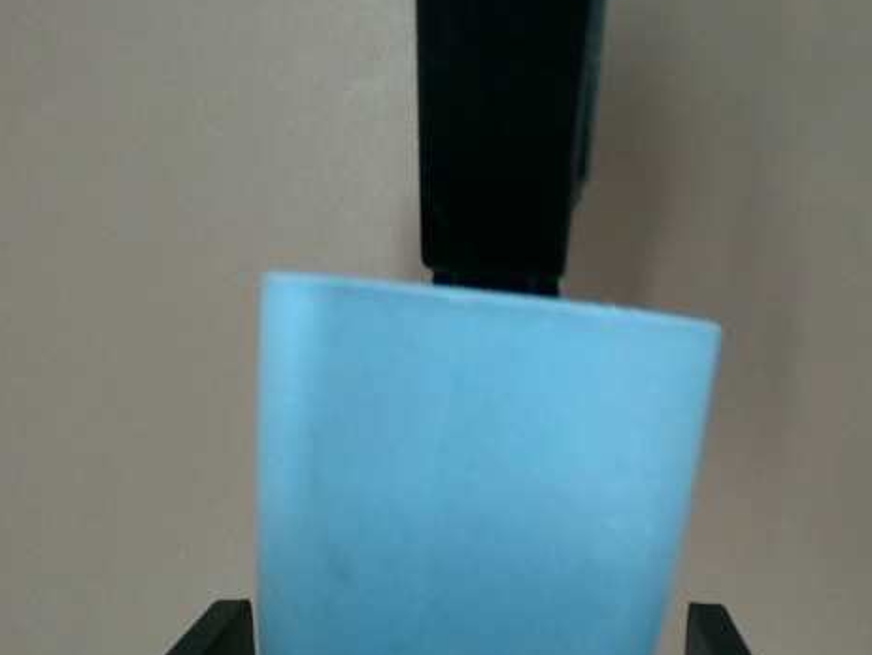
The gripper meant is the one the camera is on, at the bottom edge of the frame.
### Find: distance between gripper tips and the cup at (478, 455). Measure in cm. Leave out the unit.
6.7

